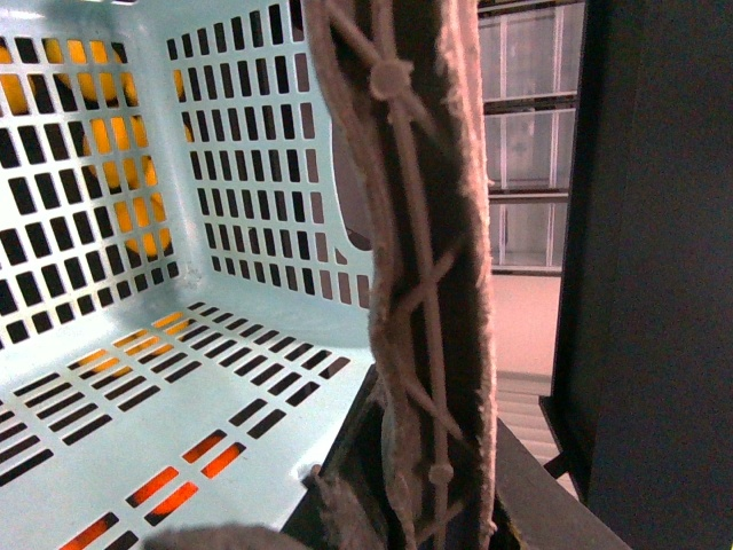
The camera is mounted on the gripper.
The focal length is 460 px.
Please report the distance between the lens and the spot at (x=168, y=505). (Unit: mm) 206 millimetres
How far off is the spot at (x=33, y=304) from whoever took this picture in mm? 281 millimetres
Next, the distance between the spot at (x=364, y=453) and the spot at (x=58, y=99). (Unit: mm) 299 millimetres
